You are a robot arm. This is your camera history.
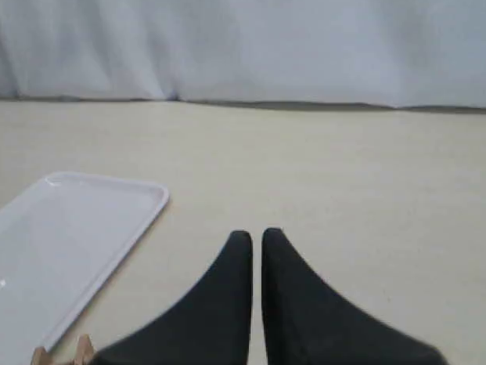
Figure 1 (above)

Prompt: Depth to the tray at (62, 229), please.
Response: 0.448 metres

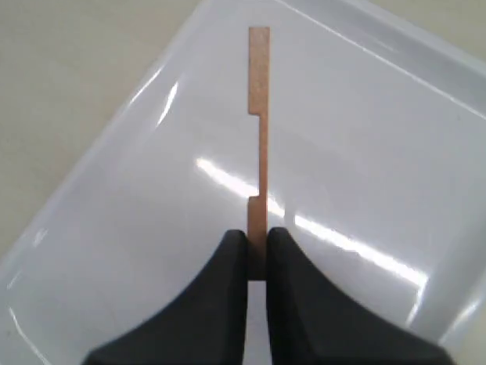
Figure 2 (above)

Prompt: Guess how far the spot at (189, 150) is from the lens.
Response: 0.214 metres

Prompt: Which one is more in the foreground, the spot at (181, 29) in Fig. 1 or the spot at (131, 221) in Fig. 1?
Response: the spot at (131, 221) in Fig. 1

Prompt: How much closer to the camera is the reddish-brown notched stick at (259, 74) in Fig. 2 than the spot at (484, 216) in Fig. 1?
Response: 0.307 metres

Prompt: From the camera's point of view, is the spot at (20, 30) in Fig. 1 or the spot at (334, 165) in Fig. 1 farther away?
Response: the spot at (20, 30) in Fig. 1

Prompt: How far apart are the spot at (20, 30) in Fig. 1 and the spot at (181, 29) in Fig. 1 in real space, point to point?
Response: 0.321 metres

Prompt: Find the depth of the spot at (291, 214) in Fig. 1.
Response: 0.445 metres

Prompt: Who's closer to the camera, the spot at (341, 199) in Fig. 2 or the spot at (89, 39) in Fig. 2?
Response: the spot at (341, 199) in Fig. 2

